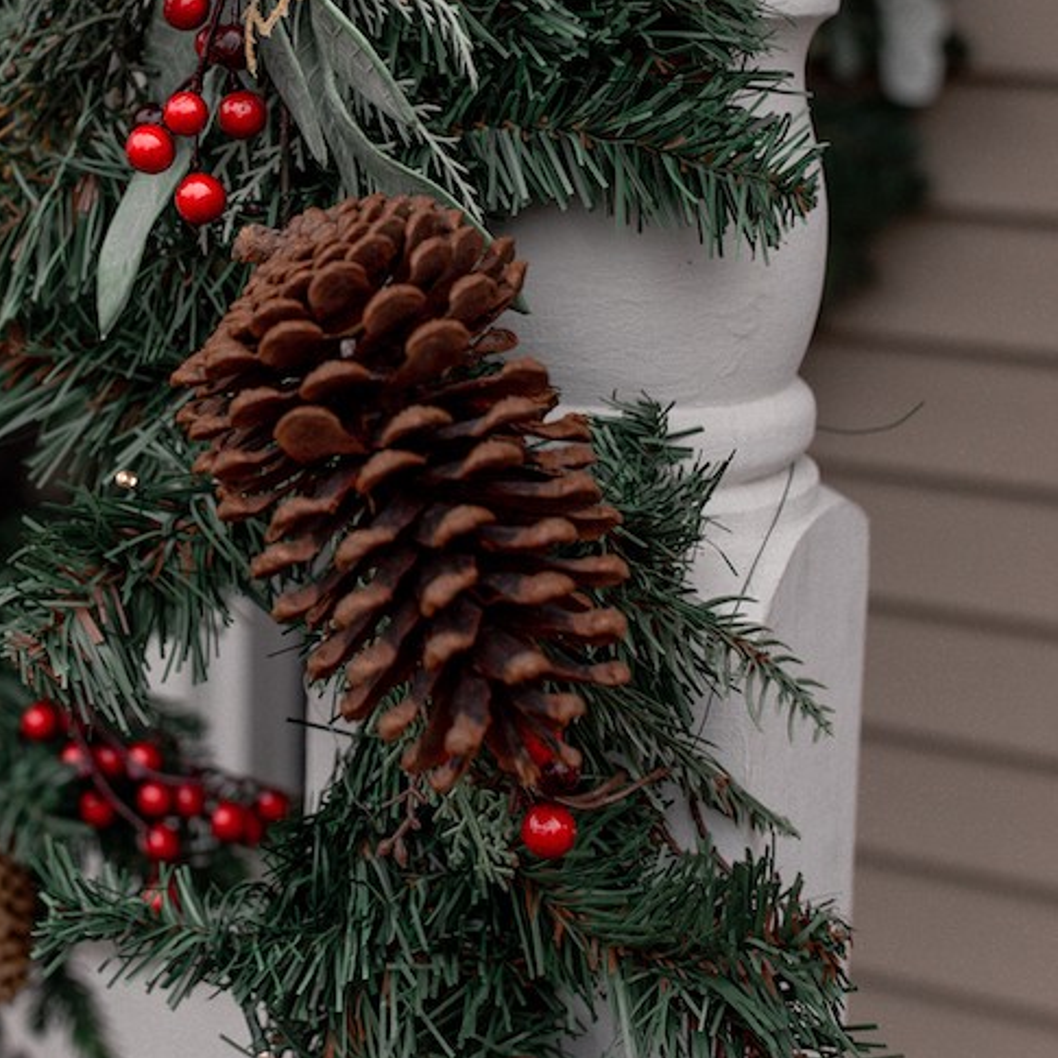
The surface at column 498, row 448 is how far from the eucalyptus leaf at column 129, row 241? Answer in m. Estimated: 0.140 metres.
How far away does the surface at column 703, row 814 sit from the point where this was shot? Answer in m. Estimated at 0.803 metres.
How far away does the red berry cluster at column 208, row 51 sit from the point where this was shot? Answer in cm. The depth is 76.4 centimetres.
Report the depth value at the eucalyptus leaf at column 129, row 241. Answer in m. That's 0.767 metres.
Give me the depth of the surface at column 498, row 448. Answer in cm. 68.2 centimetres, roughly.
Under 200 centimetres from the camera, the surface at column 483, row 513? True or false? true
